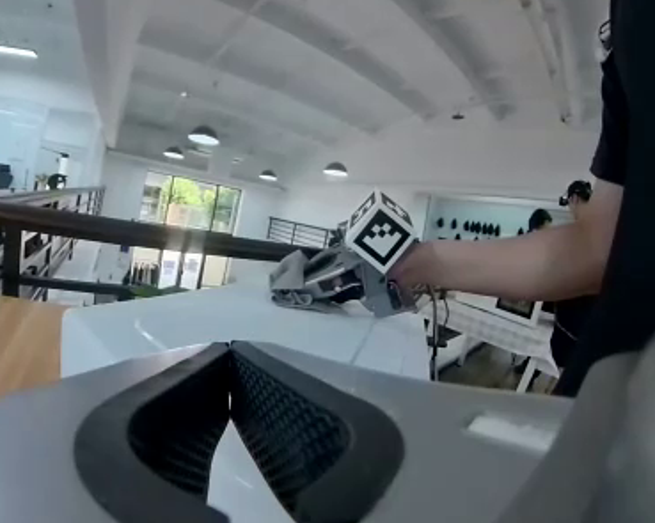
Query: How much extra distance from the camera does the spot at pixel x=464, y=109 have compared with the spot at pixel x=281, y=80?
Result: 71 cm
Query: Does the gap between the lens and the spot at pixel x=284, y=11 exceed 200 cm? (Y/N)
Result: Y
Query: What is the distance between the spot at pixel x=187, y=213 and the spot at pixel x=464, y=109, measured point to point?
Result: 600 cm
